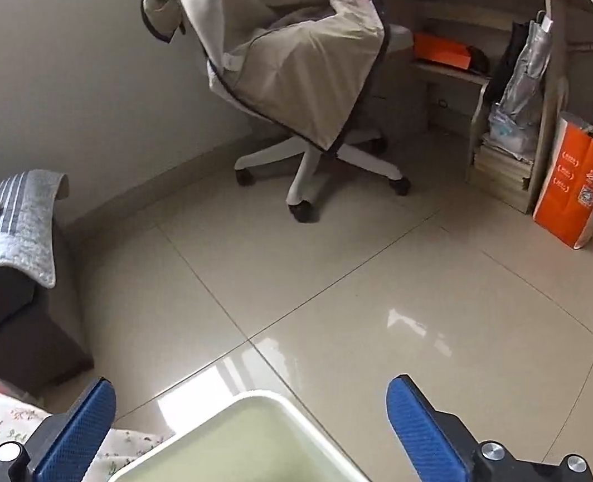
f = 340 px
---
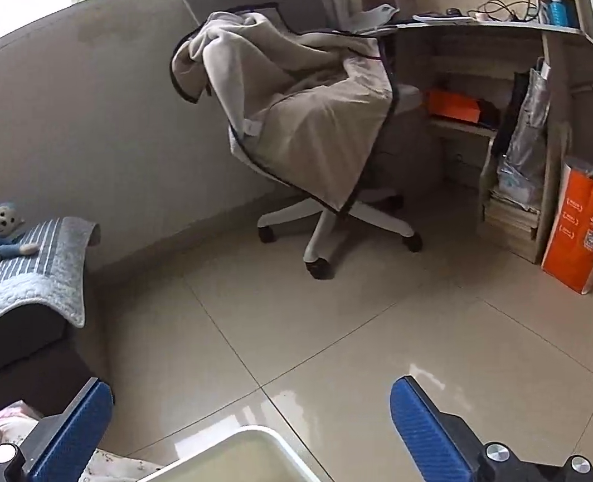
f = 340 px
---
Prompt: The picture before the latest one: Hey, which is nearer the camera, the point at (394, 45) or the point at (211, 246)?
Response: point at (394, 45)

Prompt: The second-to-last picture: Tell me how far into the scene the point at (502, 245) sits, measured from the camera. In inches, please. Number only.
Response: 32.3

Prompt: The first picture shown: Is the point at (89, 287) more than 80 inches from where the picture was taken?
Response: no

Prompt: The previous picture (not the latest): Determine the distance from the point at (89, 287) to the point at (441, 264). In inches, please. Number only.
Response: 38.1

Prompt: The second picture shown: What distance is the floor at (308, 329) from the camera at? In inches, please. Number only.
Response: 33.2

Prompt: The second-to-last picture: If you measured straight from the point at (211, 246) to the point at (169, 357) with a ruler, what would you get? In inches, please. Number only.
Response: 14.2

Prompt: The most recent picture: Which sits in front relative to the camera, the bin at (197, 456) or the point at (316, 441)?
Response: bin at (197, 456)

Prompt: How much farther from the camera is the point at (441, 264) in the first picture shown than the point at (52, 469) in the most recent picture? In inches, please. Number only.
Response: 29.2

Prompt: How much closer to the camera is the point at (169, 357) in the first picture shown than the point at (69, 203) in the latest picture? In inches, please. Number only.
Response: 13.6

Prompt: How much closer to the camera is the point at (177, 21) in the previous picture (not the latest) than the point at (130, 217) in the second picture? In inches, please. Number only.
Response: 13.9

